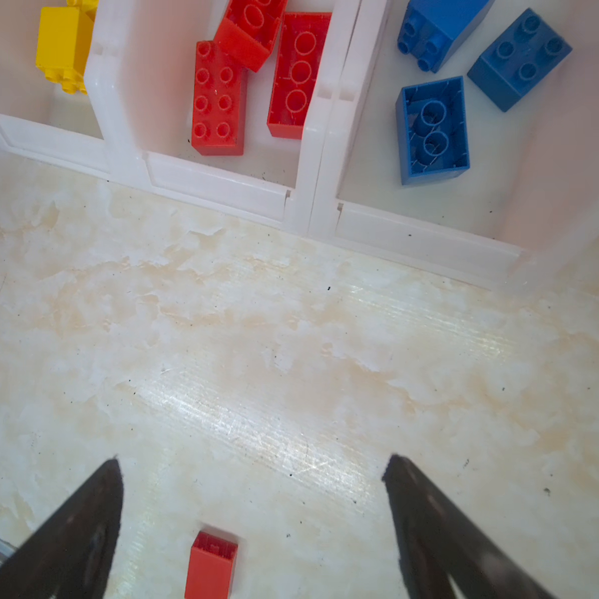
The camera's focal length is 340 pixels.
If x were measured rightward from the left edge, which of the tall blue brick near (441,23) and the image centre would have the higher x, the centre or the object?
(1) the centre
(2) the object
(2) the object
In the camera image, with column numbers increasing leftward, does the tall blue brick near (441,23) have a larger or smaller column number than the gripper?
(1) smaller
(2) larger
(1) smaller
